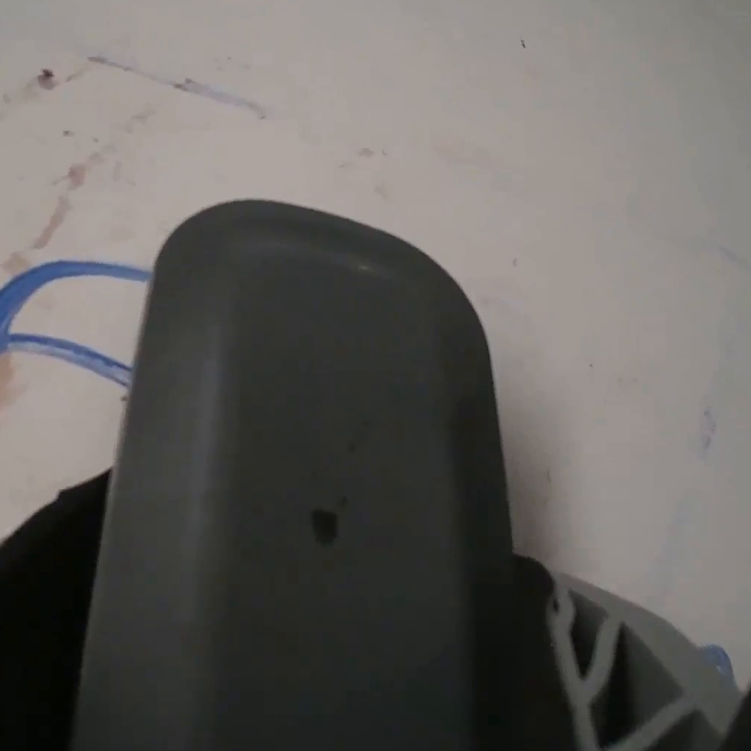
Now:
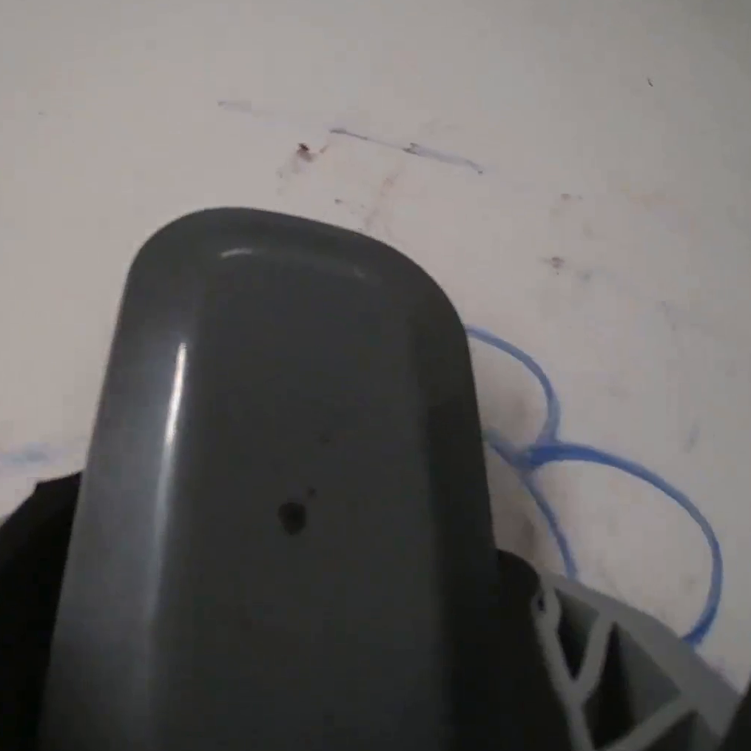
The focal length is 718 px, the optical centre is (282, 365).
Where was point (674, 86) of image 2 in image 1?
[583, 68]
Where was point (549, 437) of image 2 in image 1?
hidden
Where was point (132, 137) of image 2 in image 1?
out of view
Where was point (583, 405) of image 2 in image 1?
hidden
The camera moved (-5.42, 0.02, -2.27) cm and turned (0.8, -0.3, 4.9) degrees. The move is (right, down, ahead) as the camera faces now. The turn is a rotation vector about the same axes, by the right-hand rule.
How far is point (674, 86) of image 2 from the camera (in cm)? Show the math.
Same point in image 1: (583, 68)
Lens distortion: too large to triangulate
Depth ≈ 25.7 cm
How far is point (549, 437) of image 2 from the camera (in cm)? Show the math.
Same point in image 1: hidden, so can't triangulate
Depth ≈ 14.8 cm
